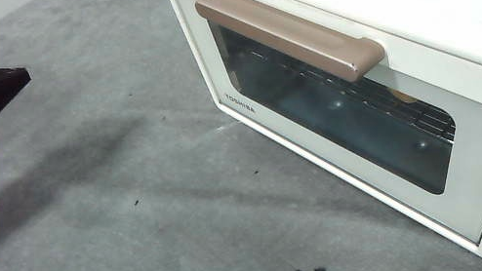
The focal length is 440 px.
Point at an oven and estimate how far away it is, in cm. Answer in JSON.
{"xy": [457, 34], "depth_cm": 22.3}
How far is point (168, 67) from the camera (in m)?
0.584
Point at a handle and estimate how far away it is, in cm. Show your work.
Position in the image: (290, 32)
Edge pixels: (281, 52), (295, 15)
Apparent size = √((295 - 281)² + (52 - 15)²) = 40 px
Physical size ≈ 2.6 cm
Distance from the camera = focal length × physical size / apparent size = 440 × 2.6 / 40 = 28.6 cm
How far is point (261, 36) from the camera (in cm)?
28.4
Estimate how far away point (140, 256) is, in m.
0.413
